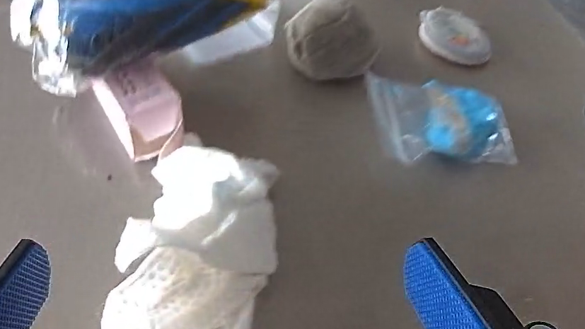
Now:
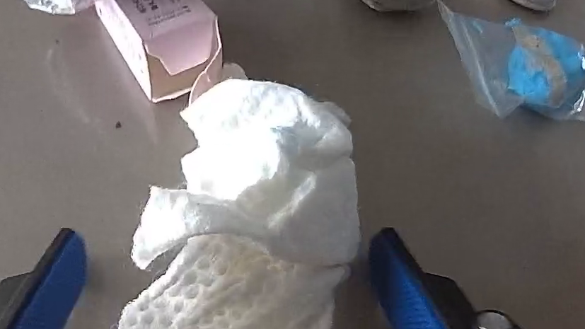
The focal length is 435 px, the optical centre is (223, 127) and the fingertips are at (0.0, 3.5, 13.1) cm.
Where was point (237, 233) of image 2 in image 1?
[180, 246]
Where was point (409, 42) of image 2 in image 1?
[345, 104]
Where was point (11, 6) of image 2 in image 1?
[24, 78]
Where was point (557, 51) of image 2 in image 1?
[466, 106]
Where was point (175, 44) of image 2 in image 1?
[149, 119]
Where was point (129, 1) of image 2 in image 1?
[116, 84]
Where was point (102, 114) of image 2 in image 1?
[97, 169]
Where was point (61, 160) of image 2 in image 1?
[68, 203]
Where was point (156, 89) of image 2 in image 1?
[136, 152]
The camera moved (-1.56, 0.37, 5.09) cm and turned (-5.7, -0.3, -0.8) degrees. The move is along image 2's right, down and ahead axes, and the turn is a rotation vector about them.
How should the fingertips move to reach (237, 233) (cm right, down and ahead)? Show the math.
In image 1: (180, 246)
Lens distortion: small
Corrected for the turn = (180, 246) rotated by (5.7, 0.3, 0.8) degrees = (182, 200)
Parallax in x = 182 - 237 = -55 px
Pixels from centre = 182 - 223 = -41 px
Depth = (focal length * move right - pixels from centre * move ahead) / parallax = (435 * (-1.56) - (-41) * 5.09) / (-55) = (-678.6 - (-208.69)) / (-55) = -469.91 / (-55) = 8.5 cm
Right of the camera = (x - centre x) * depth / focal length = (237 - 223) * 8.5 / 435 = 0.3 cm
Down from the camera = (y - centre y) * depth / focal length = (233 - 127) * 8.5 / 435 = 2.1 cm
From the fingertips = (right, down, depth) - fingertips = (0.3, 2.1, 8.5) - (0.0, 3.5, 13.1) = (0.3, -1.4, -4.6) cm
Between the fingers? no
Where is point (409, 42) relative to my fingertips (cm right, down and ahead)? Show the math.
In image 1: (345, 104)
Lens distortion: too large to triangulate
Estimated depth: about 17.7 cm
Right of the camera: about 8.2 cm
Down from the camera: about -3.7 cm
From the fingertips = (right, down, depth) - fingertips = (8.2, -3.7, 17.7) - (0.0, 3.5, 13.1) = (8.2, -7.2, 4.6) cm
Between the fingers? no
